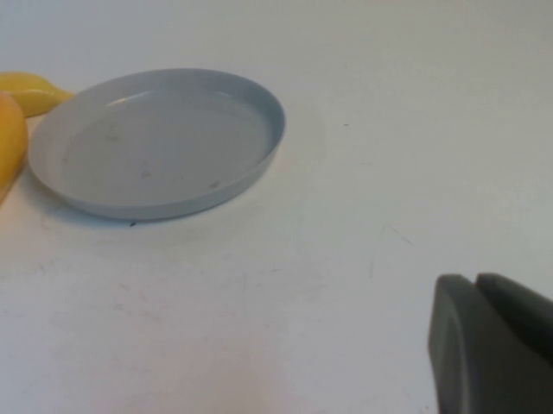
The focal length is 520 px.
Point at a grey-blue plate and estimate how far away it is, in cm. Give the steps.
Location: (156, 142)
Opposite edges: (30, 167), (285, 122)
Span in the image = √((285 - 30)² + (167 - 122)²) = 259 px
Real span ≈ 19.2 cm
Depth = focal length · real span / span in the image = 520 · 19.2 / 259 = 38.5 cm
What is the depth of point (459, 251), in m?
0.328
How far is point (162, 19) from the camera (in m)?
0.630
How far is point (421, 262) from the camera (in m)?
0.320
